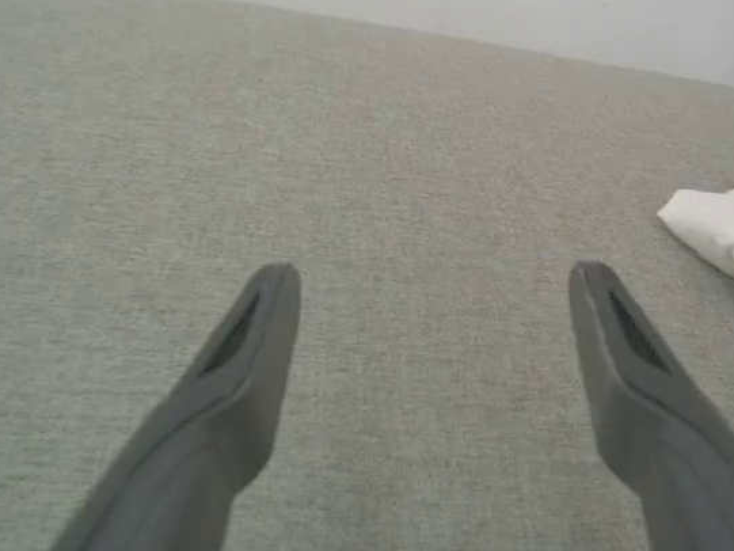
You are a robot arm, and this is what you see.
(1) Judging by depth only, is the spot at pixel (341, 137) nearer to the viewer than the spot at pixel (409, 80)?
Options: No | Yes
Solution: Yes
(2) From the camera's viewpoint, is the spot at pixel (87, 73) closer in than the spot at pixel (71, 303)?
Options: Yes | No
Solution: No
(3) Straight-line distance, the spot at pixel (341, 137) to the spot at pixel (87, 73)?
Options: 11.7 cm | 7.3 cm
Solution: 11.7 cm
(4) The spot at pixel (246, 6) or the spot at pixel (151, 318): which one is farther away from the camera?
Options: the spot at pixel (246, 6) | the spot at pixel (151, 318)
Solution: the spot at pixel (246, 6)
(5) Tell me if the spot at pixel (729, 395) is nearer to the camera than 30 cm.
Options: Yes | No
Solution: Yes
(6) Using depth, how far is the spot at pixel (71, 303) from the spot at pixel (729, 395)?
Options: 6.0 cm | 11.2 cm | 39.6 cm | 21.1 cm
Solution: 21.1 cm
